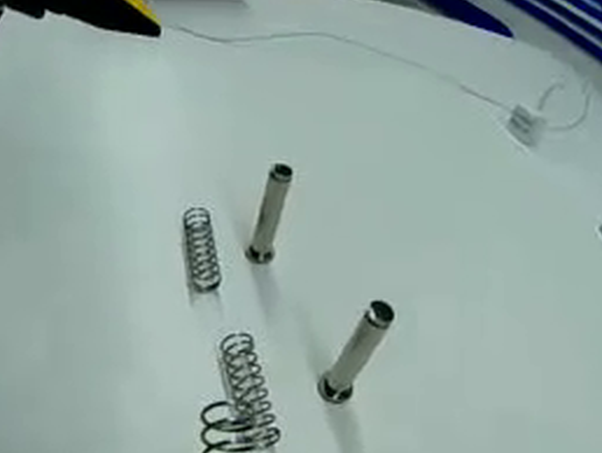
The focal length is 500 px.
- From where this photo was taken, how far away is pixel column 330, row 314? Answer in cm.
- The camera is 25.9 cm from pixel column 330, row 314.
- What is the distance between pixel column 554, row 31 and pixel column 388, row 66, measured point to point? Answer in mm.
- That's roughly 2281 mm.
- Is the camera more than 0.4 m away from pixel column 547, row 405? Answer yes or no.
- No
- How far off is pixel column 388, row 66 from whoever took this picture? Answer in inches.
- 23.5 in.
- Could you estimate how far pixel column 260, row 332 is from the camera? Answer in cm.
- 23.7 cm or so.
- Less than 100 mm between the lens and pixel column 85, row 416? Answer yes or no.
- No
